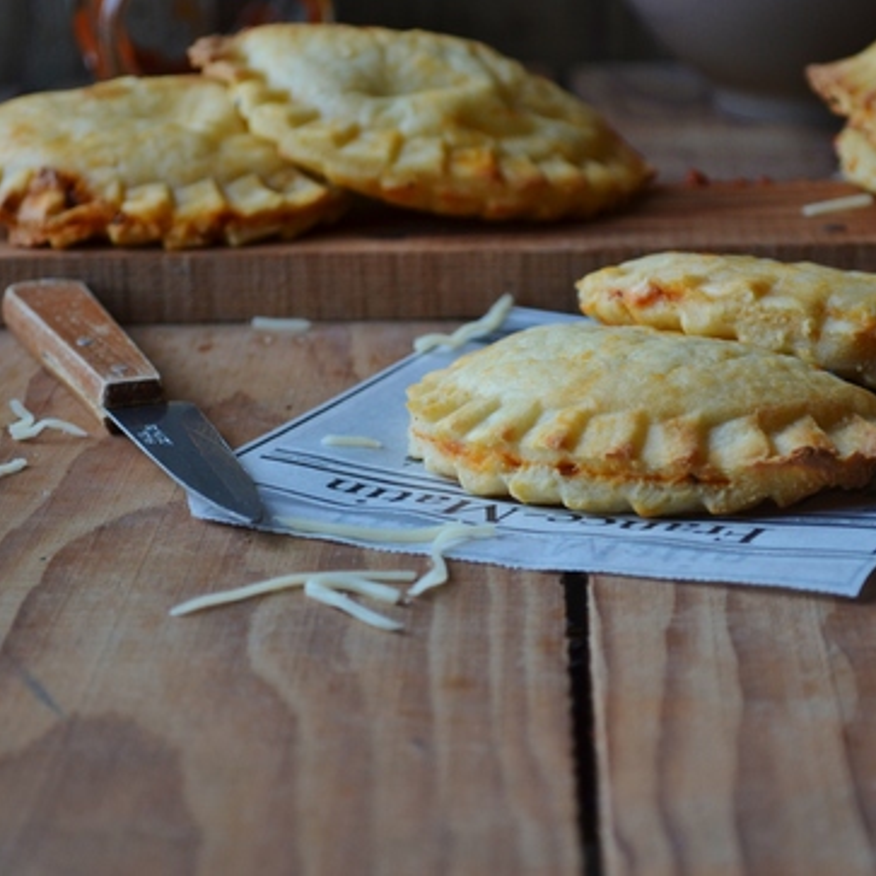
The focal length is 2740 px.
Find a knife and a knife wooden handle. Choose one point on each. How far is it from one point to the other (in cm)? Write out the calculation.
Knife: at (126, 389), depth ≈ 69.6 cm
Knife wooden handle: at (80, 343), depth ≈ 72.8 cm
Difference across the image ≈ 2.2 cm
Depth difference = 72.8 − 69.6 = 3.2 cm
Total distance = √(difference across the image² + depth difference²) = √(2.2² + 3.2²) = 3.9 cm
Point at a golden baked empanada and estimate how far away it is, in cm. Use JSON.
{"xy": [857, 326], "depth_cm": 66.4}
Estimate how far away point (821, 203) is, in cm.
85.9
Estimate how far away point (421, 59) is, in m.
0.842
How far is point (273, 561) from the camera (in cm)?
61.5
